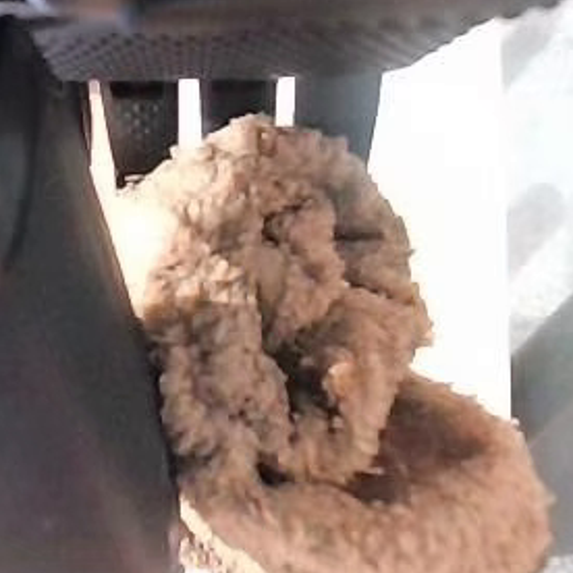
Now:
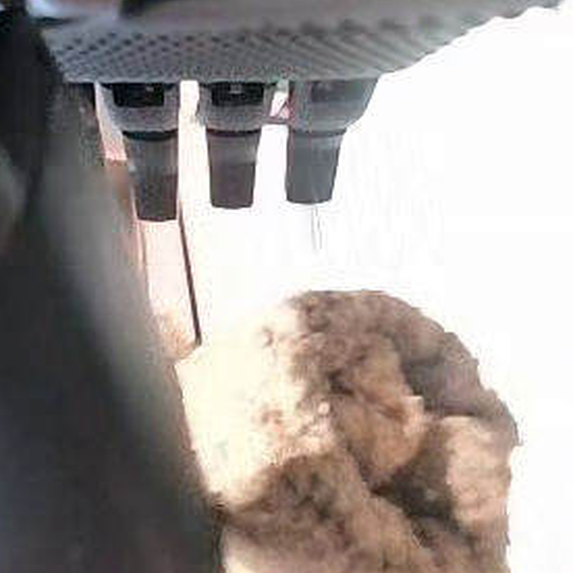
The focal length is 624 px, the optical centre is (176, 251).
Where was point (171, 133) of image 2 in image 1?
on the gripper
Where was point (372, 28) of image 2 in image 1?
on the gripper
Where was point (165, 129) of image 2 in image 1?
on the gripper
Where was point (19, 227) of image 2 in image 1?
on the gripper
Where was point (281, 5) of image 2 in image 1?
on the gripper
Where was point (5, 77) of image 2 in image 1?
on the gripper
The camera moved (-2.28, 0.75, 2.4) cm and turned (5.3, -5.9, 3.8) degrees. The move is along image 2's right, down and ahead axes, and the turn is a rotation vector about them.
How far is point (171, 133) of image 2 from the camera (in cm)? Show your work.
Match in image 1: it moves with the camera, so can't triangulate
Depth by eye ≈ 14.2 cm
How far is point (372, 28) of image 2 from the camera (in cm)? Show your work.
Match in image 1: it moves with the camera, so can't triangulate
Depth by eye ≈ 6.9 cm
